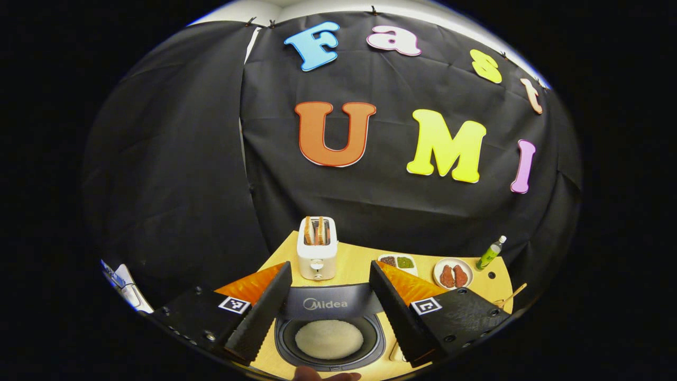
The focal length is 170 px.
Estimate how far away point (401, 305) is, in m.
0.072
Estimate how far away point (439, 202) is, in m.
0.612
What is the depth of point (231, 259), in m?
0.712
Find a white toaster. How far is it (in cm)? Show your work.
Position in the image: (317, 248)
Edge pixels: (296, 248), (337, 248)
Size in the image = 337 - 296 = 41 px
Actual size ≈ 11.0 cm
Distance = focal length · actual size / size in the image = 170 · 11.0 / 41 = 45.6 cm
